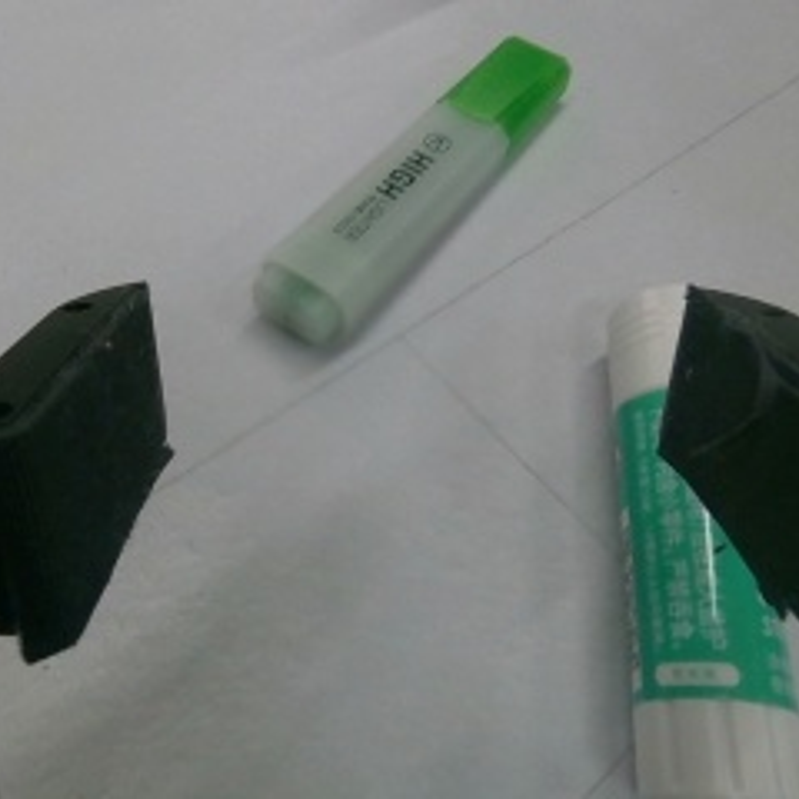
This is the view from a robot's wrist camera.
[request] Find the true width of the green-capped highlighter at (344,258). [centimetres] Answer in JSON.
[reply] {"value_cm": 2.4}
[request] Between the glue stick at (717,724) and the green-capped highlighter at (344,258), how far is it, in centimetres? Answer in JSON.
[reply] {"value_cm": 11.3}
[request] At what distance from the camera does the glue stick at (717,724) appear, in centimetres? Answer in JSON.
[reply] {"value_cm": 10.8}
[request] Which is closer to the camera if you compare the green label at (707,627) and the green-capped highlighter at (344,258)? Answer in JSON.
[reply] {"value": "green label"}
